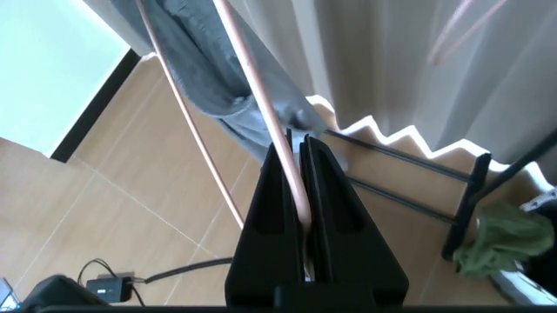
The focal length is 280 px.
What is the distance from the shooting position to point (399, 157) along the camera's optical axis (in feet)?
3.554

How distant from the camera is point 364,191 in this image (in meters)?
1.089

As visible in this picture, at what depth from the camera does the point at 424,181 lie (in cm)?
103.1

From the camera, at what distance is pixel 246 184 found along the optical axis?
3.811ft

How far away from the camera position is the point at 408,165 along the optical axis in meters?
1.069

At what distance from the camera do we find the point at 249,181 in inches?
45.67

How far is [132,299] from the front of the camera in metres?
1.243

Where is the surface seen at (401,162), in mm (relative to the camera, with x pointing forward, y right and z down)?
(1080, 474, 22)

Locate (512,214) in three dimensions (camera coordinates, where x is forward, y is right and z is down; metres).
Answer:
(0.563, 0.472, 0.117)

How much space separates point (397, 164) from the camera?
1083mm

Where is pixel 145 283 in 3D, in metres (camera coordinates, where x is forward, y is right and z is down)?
(1.253, -0.591, 0.572)

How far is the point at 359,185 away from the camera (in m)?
1.091
